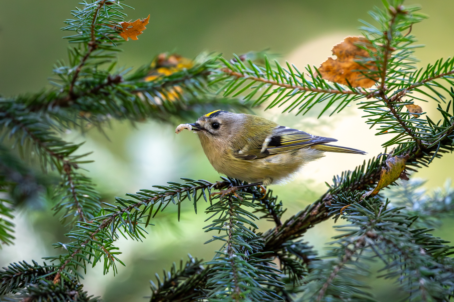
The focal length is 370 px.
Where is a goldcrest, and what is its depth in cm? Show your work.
Position in the image: (258, 146)
Opposite edges: (176, 131), (363, 153)
Size in the image = sqrt((363 - 176)^2 + (153 - 131)^2) = 188 px
True size ≈ 9.0 cm
Depth = focal length * true size / size in the image = 370 * 9.0 / 188 = 17.7 cm
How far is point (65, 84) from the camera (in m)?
0.16
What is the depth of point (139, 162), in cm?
22.0
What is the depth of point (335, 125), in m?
0.19
